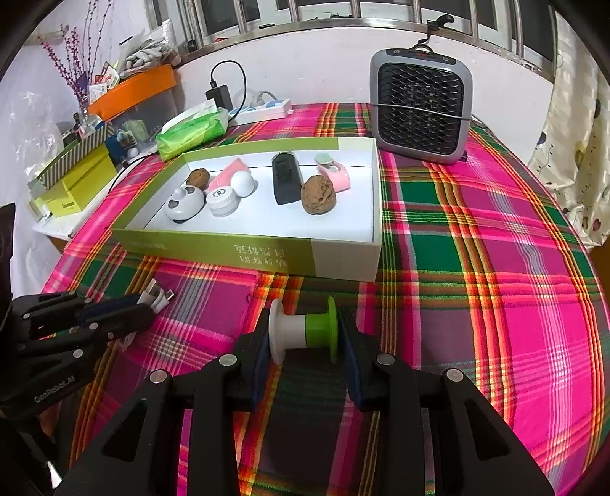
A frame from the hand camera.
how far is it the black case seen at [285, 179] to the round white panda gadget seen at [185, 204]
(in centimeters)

~10.2 centimeters

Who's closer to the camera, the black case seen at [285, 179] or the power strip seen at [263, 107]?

the black case

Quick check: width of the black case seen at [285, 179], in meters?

~0.027 meters

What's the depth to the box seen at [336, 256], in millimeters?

~130 millimeters

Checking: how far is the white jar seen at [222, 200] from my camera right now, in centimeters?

~19.6 centimeters

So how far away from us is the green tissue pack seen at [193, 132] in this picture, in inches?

~13.8 inches

